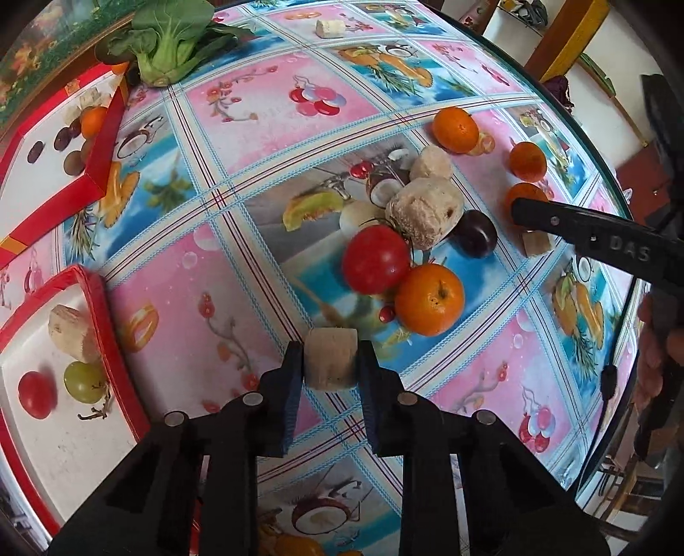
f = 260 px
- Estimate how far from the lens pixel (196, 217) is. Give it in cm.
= 13.9
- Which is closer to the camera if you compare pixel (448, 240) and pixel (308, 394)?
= pixel (308, 394)
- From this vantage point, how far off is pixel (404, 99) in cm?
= 17.9
